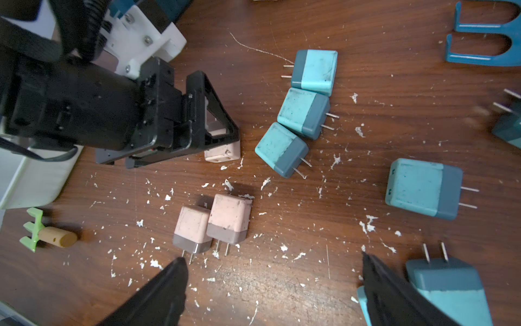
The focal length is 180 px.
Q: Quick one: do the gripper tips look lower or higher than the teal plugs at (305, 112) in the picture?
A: lower
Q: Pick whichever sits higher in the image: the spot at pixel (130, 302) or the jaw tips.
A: the jaw tips
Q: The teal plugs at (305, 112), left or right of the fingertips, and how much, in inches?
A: 1.6 in right
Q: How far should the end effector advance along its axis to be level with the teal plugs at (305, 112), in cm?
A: ~13.3 cm
